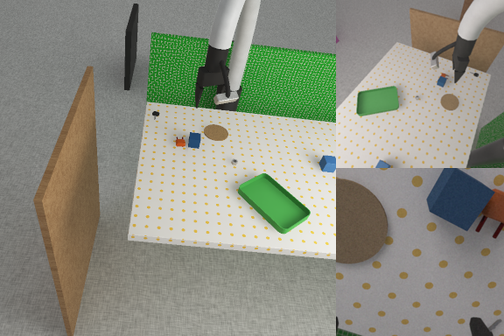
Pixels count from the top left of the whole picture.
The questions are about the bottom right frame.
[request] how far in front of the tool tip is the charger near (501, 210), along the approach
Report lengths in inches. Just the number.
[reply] 4.2
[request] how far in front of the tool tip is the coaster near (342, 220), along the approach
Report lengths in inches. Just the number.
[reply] 4.7
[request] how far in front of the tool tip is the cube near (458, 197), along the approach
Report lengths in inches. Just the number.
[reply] 3.4
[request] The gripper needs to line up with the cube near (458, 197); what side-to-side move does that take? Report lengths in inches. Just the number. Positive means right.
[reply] 1.6
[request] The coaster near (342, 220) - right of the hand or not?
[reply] No.
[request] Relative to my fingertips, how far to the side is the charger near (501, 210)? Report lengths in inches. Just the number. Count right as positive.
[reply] 3.3
